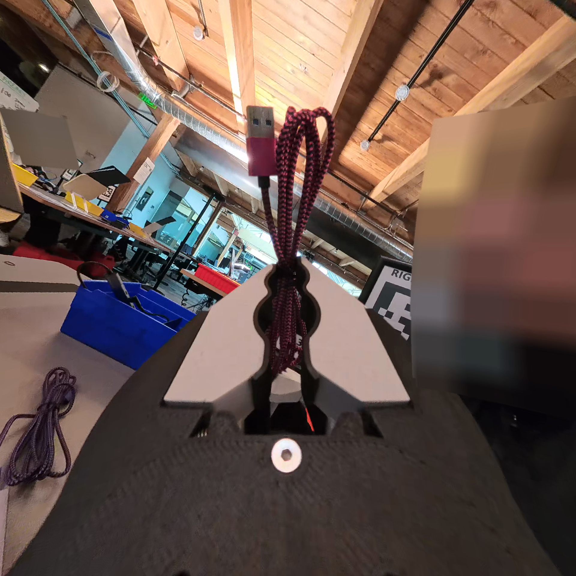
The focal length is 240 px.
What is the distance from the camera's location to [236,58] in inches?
109.06

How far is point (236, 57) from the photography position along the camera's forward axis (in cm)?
275.9

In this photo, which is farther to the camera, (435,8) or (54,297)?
(435,8)

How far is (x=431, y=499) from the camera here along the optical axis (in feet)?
0.142

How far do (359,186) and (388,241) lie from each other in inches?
45.56

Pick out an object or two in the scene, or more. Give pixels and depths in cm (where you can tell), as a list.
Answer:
- purple cable (40, 430)
- grey hub (120, 288): 45.2 cm
- blue bin (124, 327): 44.6 cm
- bundled red braided cable (299, 193)

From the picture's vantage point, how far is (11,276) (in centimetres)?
52.9

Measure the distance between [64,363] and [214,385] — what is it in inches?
17.91

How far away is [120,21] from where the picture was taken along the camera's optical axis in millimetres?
2896

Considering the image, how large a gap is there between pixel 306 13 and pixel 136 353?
3.355 metres

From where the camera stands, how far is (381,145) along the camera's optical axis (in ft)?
10.893

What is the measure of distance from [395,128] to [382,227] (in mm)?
1834

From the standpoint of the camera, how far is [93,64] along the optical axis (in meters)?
4.080

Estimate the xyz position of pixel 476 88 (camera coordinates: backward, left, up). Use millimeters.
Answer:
(-2168, -1694, 1786)

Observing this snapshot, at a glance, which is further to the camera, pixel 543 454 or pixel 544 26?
pixel 544 26

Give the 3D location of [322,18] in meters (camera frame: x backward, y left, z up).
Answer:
(-2.282, -0.322, 2.548)

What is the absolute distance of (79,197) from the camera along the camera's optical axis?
2.333 meters

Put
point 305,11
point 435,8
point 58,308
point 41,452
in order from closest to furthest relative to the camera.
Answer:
point 41,452 < point 58,308 < point 435,8 < point 305,11
